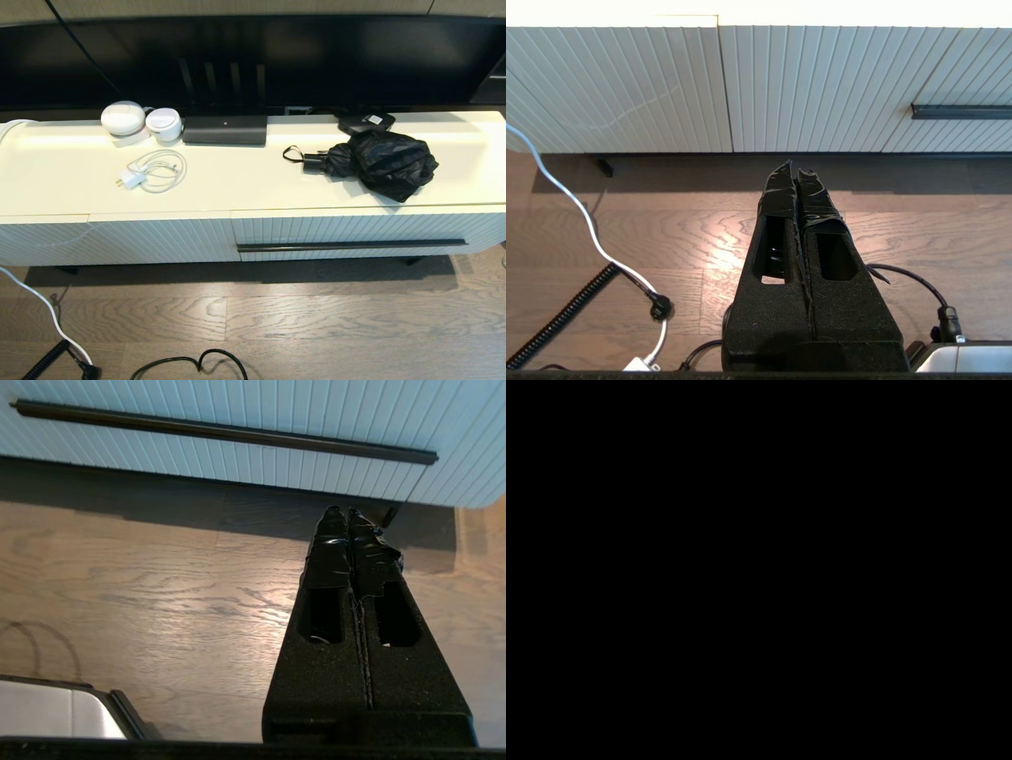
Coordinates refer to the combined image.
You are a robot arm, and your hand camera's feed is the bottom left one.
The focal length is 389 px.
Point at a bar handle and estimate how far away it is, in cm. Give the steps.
Location: (223, 433)
Edge pixels: (12, 406), (438, 459)
Apparent size = sqrt((438 - 12)**2 + (459 - 406)**2) = 429 px
Actual size ~ 60.0 cm
Distance from the camera = focal length * actual size / apparent size = 389 * 60.0 / 429 = 54.4 cm
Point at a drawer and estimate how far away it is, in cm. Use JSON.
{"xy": [260, 398], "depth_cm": 49.2}
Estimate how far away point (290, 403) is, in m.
0.497
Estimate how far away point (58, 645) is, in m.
0.672
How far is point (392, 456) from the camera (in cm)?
55.8
